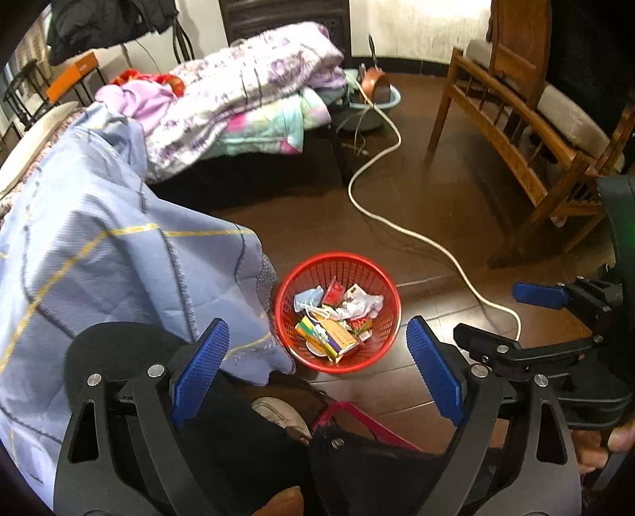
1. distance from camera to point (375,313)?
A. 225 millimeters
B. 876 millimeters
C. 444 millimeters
C.
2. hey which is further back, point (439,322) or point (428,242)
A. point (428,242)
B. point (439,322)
A.
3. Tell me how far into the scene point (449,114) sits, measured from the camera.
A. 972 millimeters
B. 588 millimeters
A.
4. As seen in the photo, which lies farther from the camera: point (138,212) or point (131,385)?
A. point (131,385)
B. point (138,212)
B.
